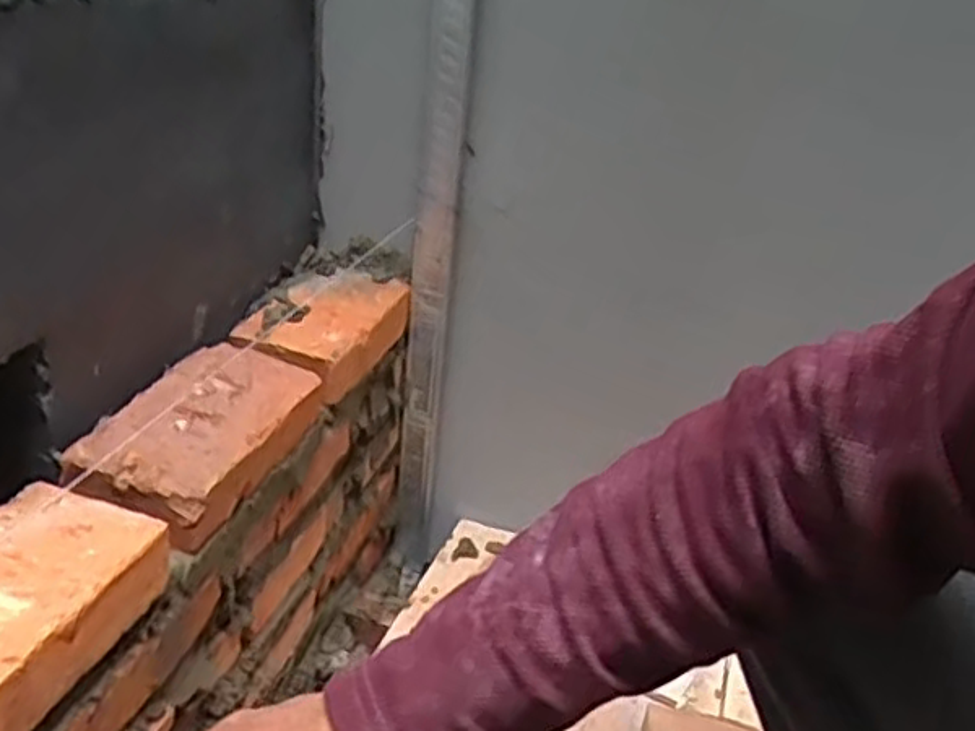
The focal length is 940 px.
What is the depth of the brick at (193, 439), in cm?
65.7
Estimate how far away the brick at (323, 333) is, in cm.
82.4
